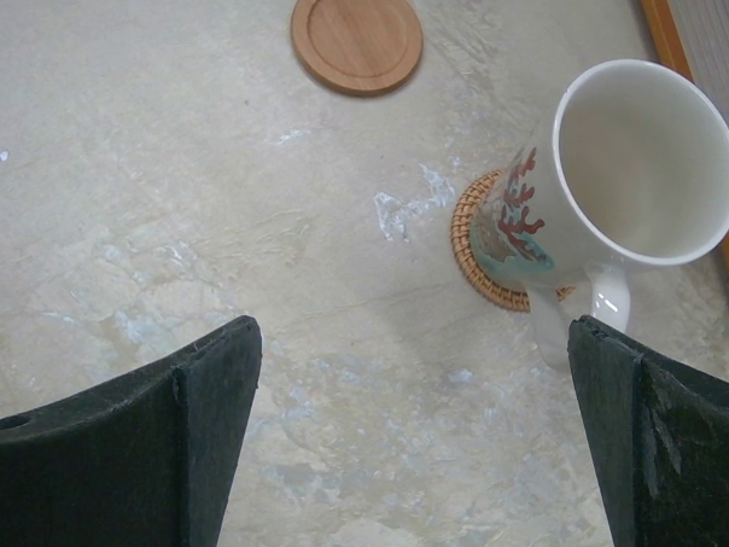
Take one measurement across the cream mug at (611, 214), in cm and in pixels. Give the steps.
Physical size ≈ 7.8 cm
Edges: (534, 130), (660, 266)
Size in pixels = √((660 - 534)² + (266 - 130)²) = 185 px
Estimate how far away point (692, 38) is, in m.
0.424
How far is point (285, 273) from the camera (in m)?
0.320
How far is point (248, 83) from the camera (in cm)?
33.8
